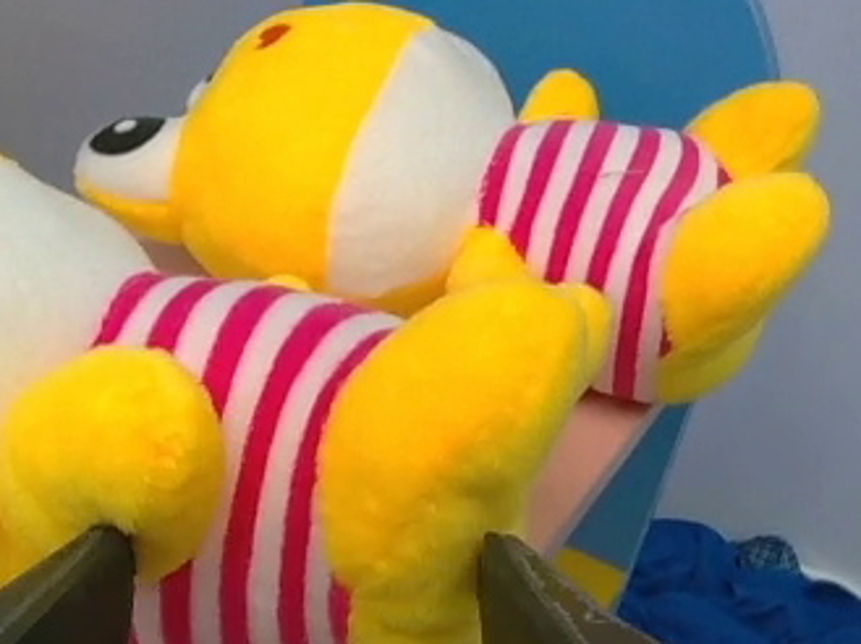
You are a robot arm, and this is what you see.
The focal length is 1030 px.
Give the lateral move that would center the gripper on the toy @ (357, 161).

0.3 inches right.

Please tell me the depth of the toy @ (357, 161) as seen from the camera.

Approx. 10.3 inches.

